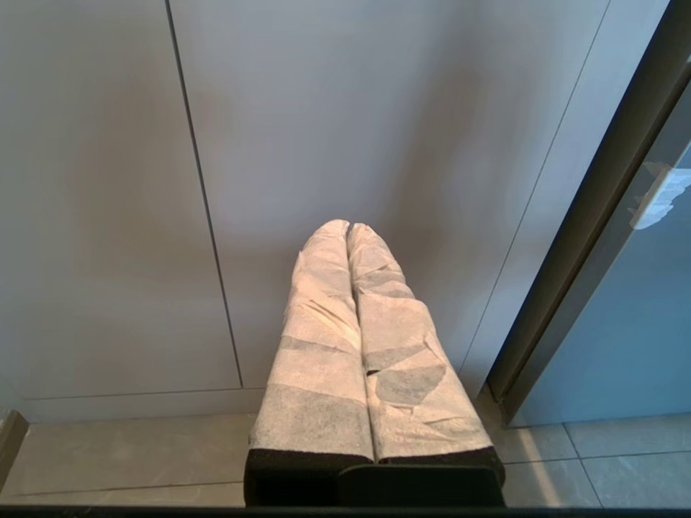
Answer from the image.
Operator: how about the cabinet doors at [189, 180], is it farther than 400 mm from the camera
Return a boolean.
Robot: True
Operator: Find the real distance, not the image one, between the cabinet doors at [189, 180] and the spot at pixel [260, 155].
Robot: Estimated: 97 mm.
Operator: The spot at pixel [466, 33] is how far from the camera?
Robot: I'd say 509 mm.
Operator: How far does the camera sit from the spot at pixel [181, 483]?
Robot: I'd estimate 903 mm.
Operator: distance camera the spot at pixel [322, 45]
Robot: The depth is 493 mm.
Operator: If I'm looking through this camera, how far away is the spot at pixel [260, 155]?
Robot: I'd estimate 576 mm.
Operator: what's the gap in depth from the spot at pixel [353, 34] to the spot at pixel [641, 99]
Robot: My estimate is 126 mm.
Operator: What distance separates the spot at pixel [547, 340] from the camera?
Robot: I'd estimate 866 mm.
